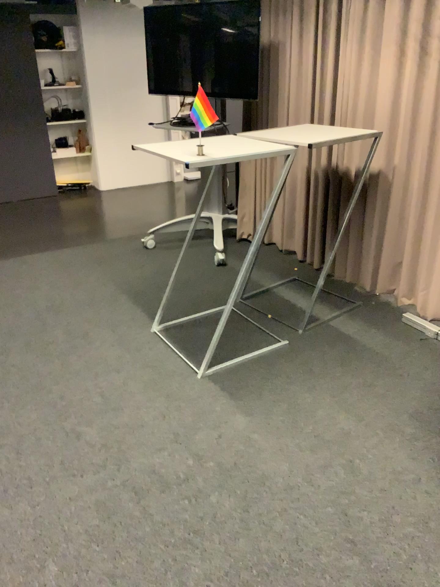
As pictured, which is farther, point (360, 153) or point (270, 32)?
point (270, 32)

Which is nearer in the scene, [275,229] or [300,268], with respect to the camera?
[300,268]

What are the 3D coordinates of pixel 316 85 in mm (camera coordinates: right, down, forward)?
(669, -1391, 3365)

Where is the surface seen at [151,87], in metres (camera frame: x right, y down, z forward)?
(-0.57, -1.68, 4.11)

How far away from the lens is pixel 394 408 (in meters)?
2.25

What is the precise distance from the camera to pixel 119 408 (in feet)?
7.56

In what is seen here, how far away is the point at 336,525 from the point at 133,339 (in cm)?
159

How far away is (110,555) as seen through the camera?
1608 millimetres

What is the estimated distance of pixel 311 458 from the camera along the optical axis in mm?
1979

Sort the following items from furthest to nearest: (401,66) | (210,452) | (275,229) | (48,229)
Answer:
(48,229) → (275,229) → (401,66) → (210,452)

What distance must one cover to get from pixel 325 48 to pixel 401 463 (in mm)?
2597

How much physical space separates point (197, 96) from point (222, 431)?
5.07 ft

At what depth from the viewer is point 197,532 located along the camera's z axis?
168cm

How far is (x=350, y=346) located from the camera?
2.76 metres

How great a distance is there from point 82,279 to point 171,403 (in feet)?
5.56

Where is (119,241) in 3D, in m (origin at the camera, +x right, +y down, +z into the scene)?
(-0.92, -0.43, 4.52)

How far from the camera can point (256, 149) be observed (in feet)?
7.46

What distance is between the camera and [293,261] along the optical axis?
154 inches

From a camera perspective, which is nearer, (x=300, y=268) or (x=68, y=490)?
(x=68, y=490)

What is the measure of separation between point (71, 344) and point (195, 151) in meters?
1.36

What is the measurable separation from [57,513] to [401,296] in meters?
2.34

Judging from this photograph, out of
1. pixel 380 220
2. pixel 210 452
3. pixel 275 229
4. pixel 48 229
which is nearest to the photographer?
pixel 210 452

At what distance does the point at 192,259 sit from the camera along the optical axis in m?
4.02
